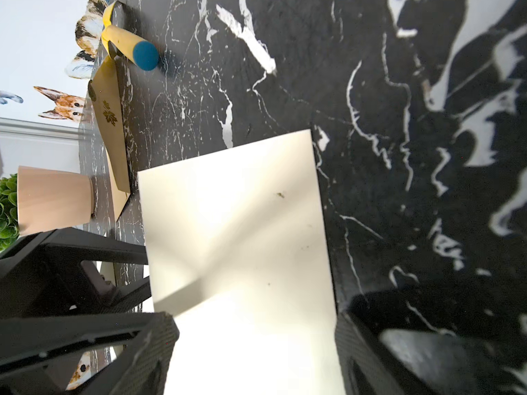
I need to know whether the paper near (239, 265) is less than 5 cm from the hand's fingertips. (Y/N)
Y
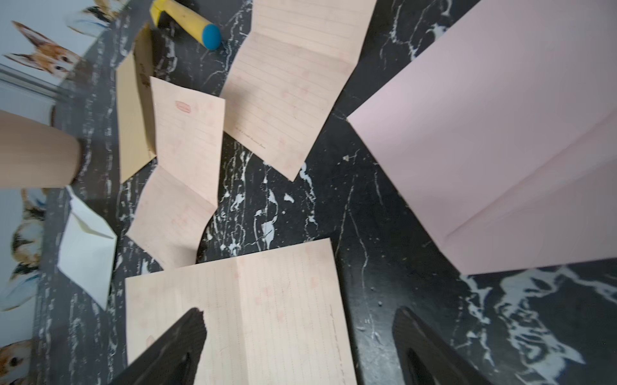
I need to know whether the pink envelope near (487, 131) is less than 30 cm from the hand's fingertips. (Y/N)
Y
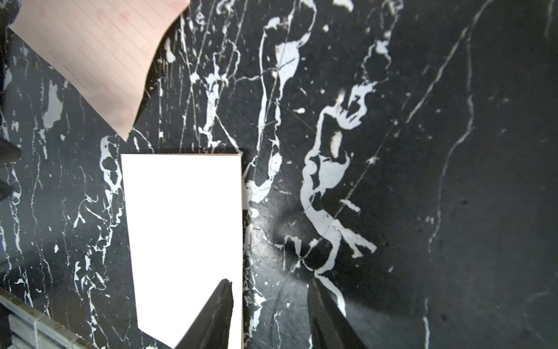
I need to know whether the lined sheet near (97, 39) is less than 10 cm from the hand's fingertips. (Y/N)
N
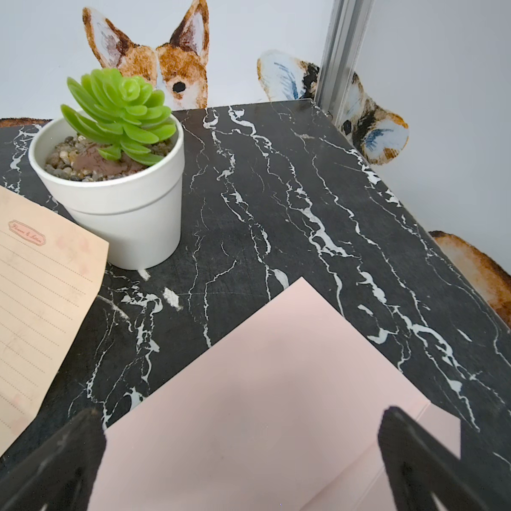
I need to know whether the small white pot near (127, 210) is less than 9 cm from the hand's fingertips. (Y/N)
N
